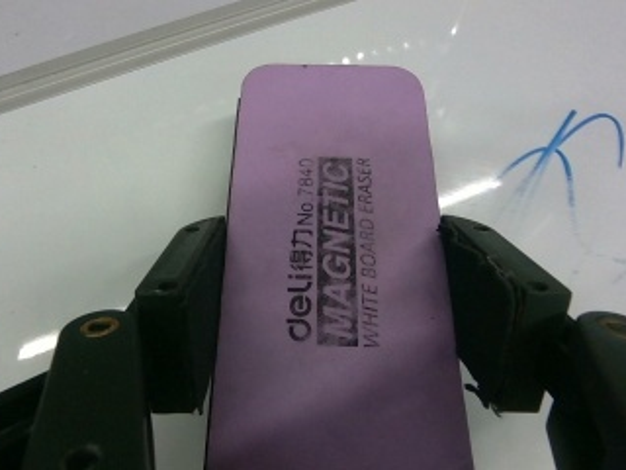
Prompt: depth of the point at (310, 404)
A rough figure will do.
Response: Roughly 77 mm.

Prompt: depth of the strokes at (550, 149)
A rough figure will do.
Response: Roughly 143 mm.

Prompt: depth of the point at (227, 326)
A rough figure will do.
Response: Roughly 81 mm.

